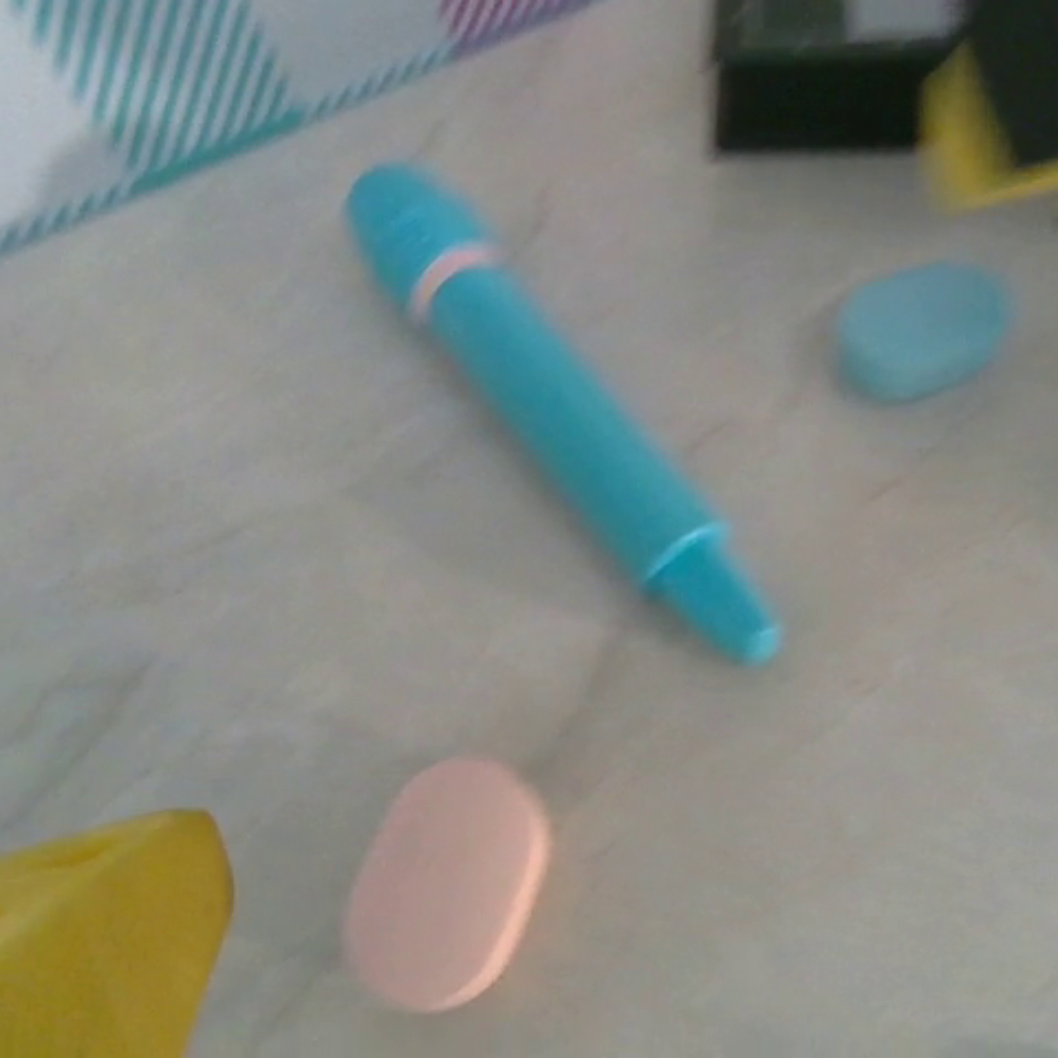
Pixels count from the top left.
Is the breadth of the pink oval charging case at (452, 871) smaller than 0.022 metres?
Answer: nope
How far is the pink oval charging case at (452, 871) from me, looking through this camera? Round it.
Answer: 8 inches
